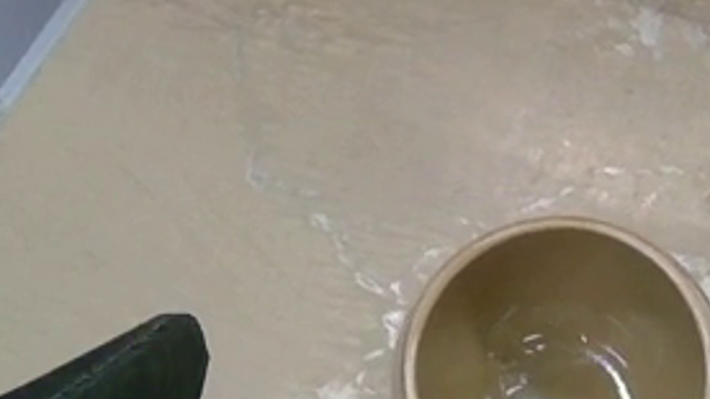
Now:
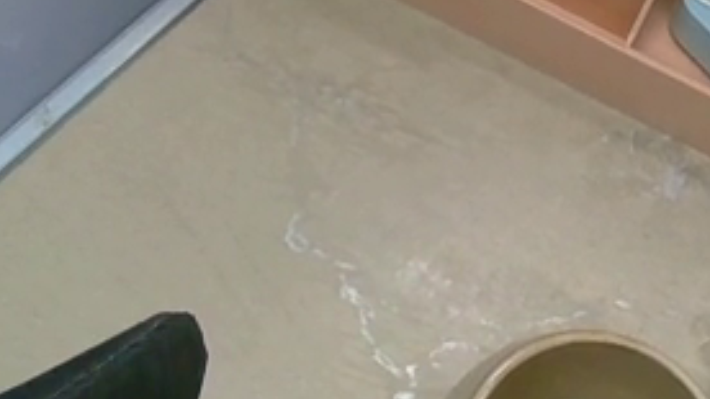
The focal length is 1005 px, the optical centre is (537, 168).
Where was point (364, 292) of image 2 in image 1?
[334, 216]
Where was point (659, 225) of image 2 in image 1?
[641, 76]
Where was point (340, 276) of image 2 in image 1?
[308, 205]
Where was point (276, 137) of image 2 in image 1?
[219, 75]
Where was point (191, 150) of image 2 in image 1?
[137, 108]
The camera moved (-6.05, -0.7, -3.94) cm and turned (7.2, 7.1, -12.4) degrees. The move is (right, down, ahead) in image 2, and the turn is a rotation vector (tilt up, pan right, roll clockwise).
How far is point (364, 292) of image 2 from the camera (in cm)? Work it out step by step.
In image 1: (334, 216)
Lens distortion: small
Without the rotation = (334, 216) rotated by (-7.2, -7.1, 12.4) degrees = (178, 286)
Parallax in x = 178 - 364 = -186 px
Pixels from centre = 178 - 537 = -359 px
Depth = (focal length · move right - pixels from centre · move ahead) / parallax = (1005 · (-6.05) - (-359) · (-3.94)) / (-186) = (-6080.25 - 1414.46) / (-186) = -7494.71 / (-186) = 40.3 cm
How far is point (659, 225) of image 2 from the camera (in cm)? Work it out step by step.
In image 1: (641, 76)
Lens distortion: small
Without the rotation = (641, 76) rotated by (-7.2, -7.1, 12.4) degrees = (520, 213)
Parallax in x = 520 - 659 = -139 px
Pixels from centre = 520 - 537 = -17 px
Depth = (focal length · move right - pixels from centre · move ahead) / parallax = (1005 · (-6.05) - (-17) · (-3.94)) / (-139) = (-6080.25 - 66.98) / (-139) = -6147.23 / (-139) = 44.2 cm
